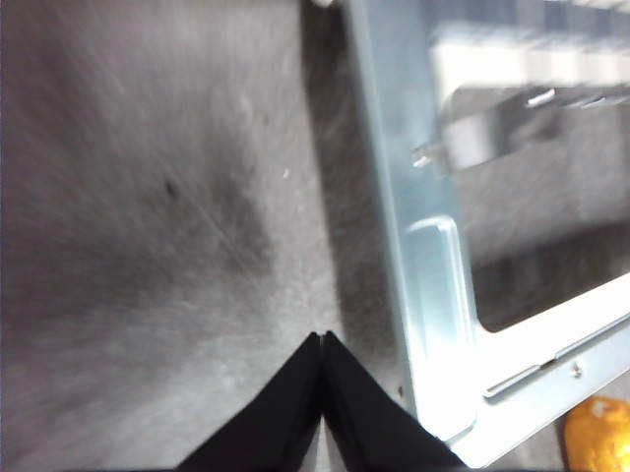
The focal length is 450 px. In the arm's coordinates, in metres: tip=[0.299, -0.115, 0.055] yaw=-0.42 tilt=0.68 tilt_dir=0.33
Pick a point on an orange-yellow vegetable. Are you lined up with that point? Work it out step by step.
Orange-yellow vegetable: at (598, 433)
Where the gripper would land if lowered vertically: (271, 330)
Gap right in the picture ~ 0.179 m
Gap up in the picture ~ -0.062 m
Picture right, in the arm's axes = (cos(yaw), sin(yaw)) = (cos(-0.42), sin(-0.42)) = (0.913, -0.408)
Picture up, in the arm's axes = (-sin(yaw), cos(yaw)) = (0.408, 0.913)
Move = gap right * picture right + gap up * picture up = 0.179 * (0.913, -0.408) + (-0.062) * (0.408, 0.913) = (0.138, -0.130) m
Goal = tip + move = (0.299, -0.115) + (0.138, -0.130) = (0.437, -0.245) m
Distance to move = sqrt(0.138**2 + (-0.130)**2) = 0.190 m
Lined up (within 0.02 m)? 0.190 >= 0.02, so no
